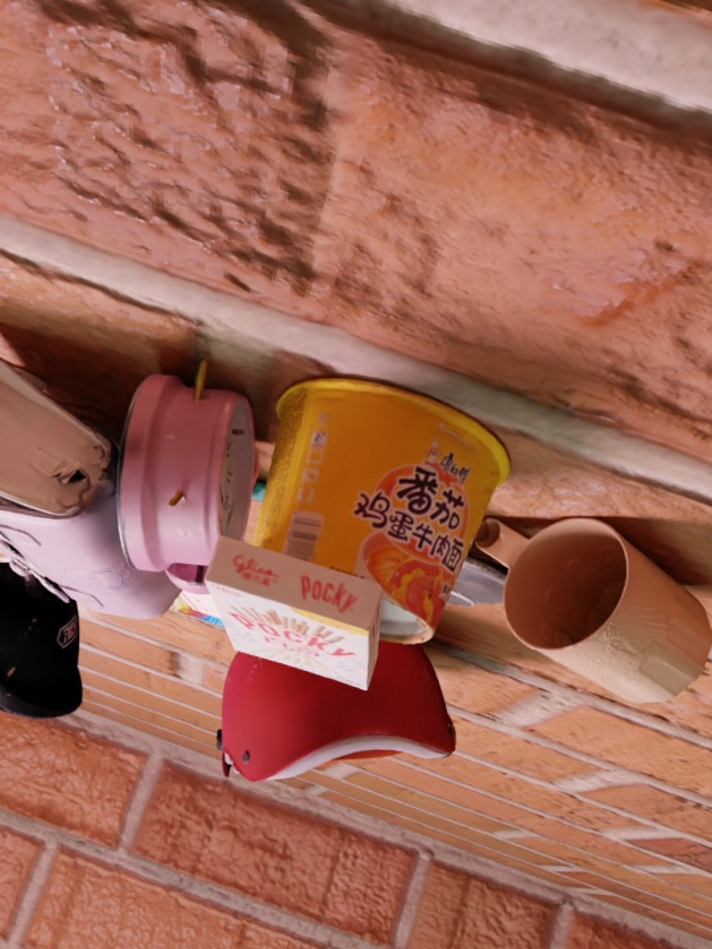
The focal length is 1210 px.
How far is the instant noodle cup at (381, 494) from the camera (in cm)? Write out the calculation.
Edge pixels: (276, 403), (489, 503)
Physical span ~ 13.3 cm
Apparent span = sqrt((489 - 276)**2 + (503 - 403)**2) = 235 px
Distance from the camera = focal length * physical span / apparent span = 1210 * 13.3 / 235 = 68.5 cm
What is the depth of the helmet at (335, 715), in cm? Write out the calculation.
Edge pixels: (219, 736), (452, 721)
Physical span ~ 21.1 cm
Apparent span = sqrt((452 - 219)**2 + (736 - 721)**2) = 233 px
Distance from the camera = focal length * physical span / apparent span = 1210 * 21.1 / 233 = 109.6 cm
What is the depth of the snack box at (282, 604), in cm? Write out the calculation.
Edge pixels: (205, 584), (378, 638)
Physical span ~ 9.8 cm
Apparent span = sqrt((378 - 205)**2 + (638 - 584)**2) = 181 px
Distance from the camera = focal length * physical span / apparent span = 1210 * 9.8 / 181 = 65.5 cm
